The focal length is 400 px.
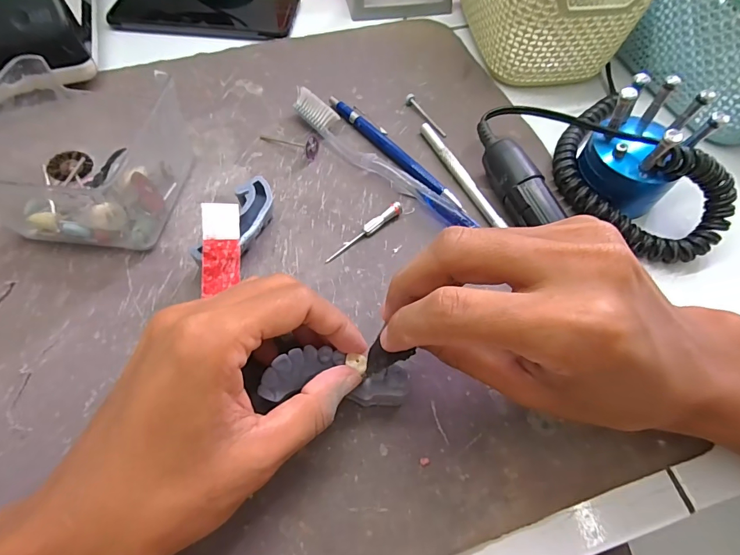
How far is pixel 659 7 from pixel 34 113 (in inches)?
17.34

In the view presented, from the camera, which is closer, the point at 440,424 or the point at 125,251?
the point at 440,424

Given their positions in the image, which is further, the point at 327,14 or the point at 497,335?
the point at 327,14

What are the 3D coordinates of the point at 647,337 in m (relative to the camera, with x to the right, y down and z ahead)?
(0.090, 0.019, 0.131)

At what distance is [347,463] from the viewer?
0.632ft

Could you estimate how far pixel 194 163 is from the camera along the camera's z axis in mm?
277

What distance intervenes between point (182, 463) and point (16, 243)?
201 mm

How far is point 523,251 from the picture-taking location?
0.456 feet

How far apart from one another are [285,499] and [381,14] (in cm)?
40.4

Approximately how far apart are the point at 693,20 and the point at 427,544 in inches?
14.81

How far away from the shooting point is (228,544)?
0.175 metres

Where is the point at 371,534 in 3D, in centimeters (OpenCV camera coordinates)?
(0.1, 11.4, 17.9)

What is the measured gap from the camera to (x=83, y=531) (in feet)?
0.424

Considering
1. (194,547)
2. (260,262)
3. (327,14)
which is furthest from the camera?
(327,14)

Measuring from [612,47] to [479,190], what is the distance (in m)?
0.167

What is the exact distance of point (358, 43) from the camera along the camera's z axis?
355 mm

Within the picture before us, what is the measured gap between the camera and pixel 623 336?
122mm

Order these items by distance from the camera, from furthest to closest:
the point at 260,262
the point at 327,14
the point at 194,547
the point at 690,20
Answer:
1. the point at 327,14
2. the point at 690,20
3. the point at 260,262
4. the point at 194,547

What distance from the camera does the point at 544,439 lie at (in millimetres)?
201

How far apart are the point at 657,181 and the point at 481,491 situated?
21.1cm

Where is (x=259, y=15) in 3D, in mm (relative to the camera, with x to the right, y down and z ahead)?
(-127, -302, 466)

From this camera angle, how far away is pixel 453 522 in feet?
0.598
